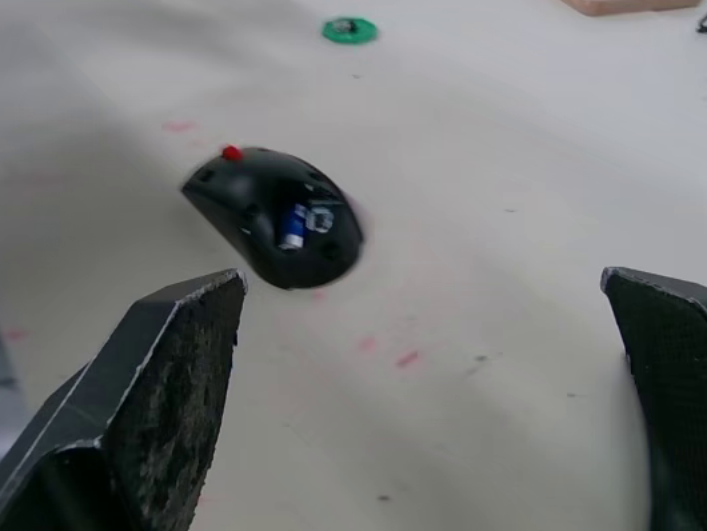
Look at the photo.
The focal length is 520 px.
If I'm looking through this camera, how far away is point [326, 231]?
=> 255 millimeters
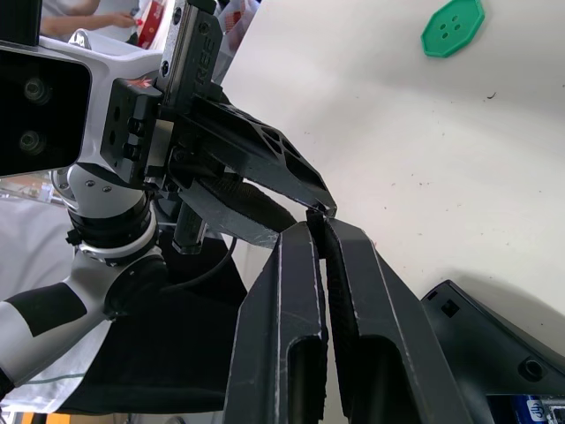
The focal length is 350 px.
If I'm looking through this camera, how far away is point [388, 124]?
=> 283 millimeters
